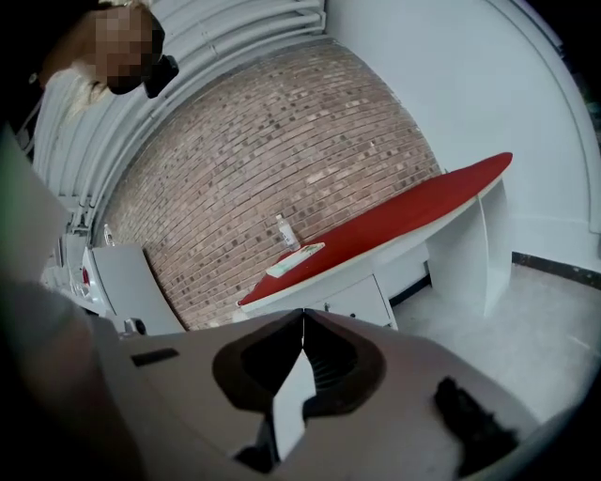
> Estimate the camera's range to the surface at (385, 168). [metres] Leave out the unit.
0.850
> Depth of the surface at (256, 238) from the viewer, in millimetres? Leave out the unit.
937
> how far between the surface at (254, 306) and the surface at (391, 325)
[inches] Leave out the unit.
16.5
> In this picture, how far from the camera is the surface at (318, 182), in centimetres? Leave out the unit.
88.0
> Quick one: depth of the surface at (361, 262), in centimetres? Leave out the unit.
34.6
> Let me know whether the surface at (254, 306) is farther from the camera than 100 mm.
Yes.
